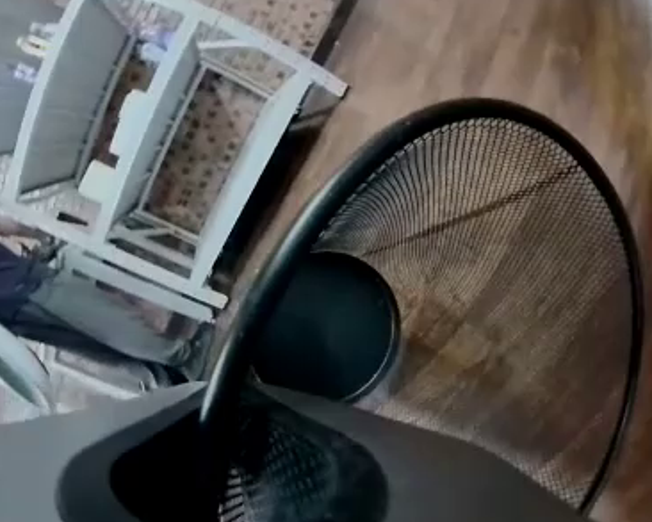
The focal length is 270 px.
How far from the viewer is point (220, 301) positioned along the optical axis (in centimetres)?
95.3

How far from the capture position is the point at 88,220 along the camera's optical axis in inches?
42.46

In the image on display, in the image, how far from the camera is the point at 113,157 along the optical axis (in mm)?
1028

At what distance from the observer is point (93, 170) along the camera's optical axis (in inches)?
26.95

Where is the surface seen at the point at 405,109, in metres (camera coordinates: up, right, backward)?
(0.311, 0.180, -0.539)

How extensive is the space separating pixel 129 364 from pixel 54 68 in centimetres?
111.5

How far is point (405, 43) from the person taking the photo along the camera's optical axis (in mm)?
617

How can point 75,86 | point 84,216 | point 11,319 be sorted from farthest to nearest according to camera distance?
point 84,216
point 75,86
point 11,319

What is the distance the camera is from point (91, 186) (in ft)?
2.246

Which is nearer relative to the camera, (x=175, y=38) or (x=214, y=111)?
(x=175, y=38)

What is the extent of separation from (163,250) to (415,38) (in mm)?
1384

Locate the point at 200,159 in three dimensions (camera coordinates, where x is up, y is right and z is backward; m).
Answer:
(0.528, -0.614, -1.207)

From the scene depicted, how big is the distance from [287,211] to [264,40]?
566 millimetres

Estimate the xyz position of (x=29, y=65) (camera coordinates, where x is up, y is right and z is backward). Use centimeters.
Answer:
(93.6, -125.4, -55.2)

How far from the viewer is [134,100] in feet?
2.183

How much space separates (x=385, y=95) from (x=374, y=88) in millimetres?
91

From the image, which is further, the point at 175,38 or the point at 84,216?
the point at 84,216

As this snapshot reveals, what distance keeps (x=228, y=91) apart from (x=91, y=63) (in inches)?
25.56

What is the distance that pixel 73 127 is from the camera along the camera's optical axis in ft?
2.492

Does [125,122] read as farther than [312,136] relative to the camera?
No

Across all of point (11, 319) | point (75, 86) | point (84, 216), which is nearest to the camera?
point (11, 319)

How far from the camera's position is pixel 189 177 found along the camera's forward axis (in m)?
1.223

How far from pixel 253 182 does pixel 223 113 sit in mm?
616
